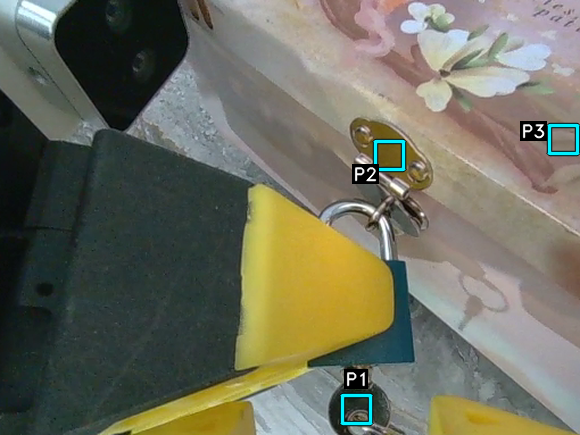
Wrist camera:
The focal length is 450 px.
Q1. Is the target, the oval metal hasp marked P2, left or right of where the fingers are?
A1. right

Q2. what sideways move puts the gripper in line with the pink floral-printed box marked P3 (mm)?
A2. 45 right

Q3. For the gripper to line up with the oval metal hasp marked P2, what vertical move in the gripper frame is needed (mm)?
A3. 48 up

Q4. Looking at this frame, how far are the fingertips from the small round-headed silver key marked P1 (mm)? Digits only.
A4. 10

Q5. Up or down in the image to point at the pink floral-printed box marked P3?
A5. up

